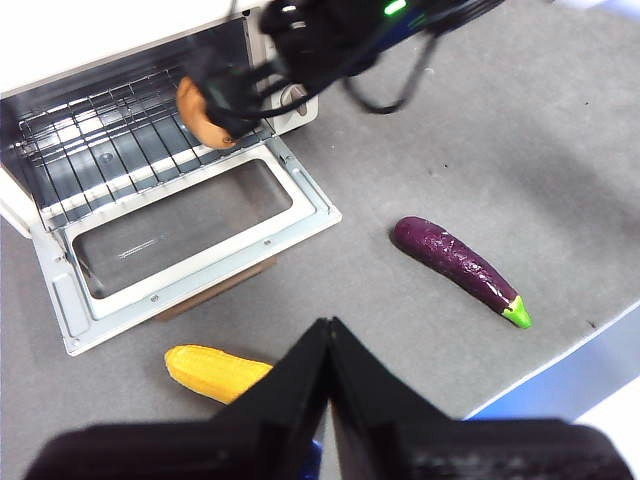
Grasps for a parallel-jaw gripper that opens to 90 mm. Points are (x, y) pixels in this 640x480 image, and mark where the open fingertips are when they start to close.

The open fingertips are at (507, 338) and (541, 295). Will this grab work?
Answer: No

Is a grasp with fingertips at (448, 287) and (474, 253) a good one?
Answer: Yes

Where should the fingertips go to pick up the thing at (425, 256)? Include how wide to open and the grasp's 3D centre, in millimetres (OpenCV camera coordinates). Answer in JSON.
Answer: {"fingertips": [[449, 294], [483, 254]], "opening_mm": 66, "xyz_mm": [153, 37, 499]}

